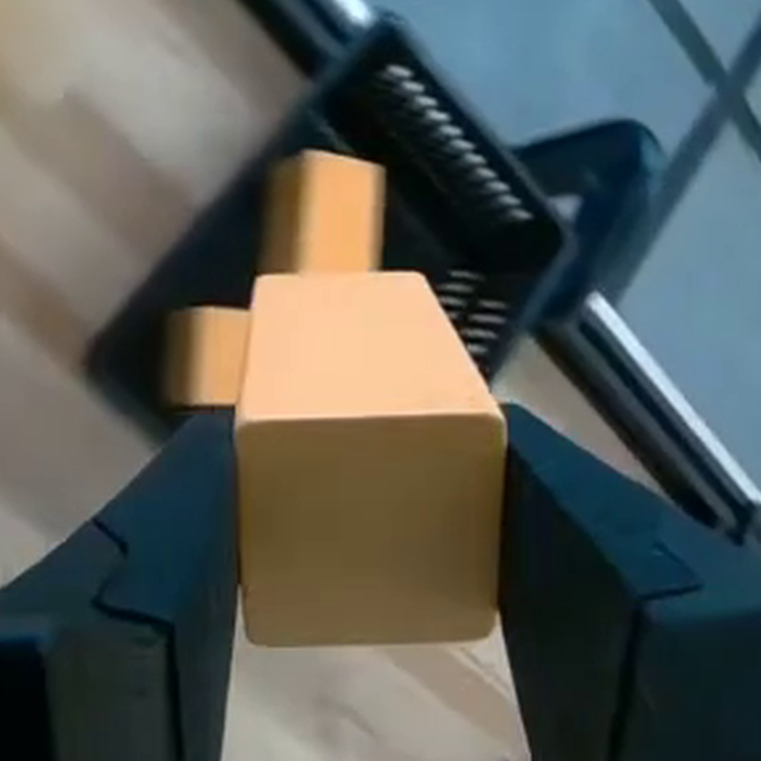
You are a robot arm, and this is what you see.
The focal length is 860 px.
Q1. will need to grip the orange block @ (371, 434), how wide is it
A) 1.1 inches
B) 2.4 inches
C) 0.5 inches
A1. A

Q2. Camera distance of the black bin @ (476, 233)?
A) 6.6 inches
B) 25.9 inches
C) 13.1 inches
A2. C

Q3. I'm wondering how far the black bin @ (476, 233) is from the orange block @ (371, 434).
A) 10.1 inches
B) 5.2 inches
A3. A

